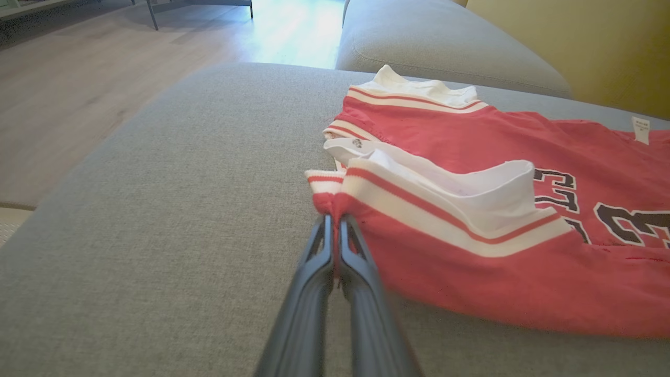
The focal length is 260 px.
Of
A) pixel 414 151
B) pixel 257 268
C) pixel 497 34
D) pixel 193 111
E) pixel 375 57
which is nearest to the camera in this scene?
pixel 257 268

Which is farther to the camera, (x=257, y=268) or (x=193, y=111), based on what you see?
(x=193, y=111)

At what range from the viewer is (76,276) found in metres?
0.14

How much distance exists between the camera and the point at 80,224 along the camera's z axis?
0.17 metres

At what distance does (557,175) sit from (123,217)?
0.34 m

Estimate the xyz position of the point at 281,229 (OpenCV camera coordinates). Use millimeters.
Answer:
(-34, 32, 167)

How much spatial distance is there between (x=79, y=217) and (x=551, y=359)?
0.30 metres

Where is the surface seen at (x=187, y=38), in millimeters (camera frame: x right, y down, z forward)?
(-898, -877, 1542)

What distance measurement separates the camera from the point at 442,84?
31.4cm

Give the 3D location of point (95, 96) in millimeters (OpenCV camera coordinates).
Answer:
(-977, -347, 1009)

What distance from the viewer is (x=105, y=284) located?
0.14 meters

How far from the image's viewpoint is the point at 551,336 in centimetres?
13.6

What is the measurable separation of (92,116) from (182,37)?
900 millimetres

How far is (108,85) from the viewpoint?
1.08 m

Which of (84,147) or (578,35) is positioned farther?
(84,147)

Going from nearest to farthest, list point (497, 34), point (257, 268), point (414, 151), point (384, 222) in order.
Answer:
1. point (384, 222)
2. point (257, 268)
3. point (414, 151)
4. point (497, 34)

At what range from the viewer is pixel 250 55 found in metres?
1.44

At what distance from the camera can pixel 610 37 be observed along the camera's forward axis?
53.1 centimetres

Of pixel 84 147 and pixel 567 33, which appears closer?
pixel 567 33

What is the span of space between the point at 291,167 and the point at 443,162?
0.12 meters

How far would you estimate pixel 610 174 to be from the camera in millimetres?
210

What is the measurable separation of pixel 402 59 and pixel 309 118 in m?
0.41

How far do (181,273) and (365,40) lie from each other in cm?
63.9
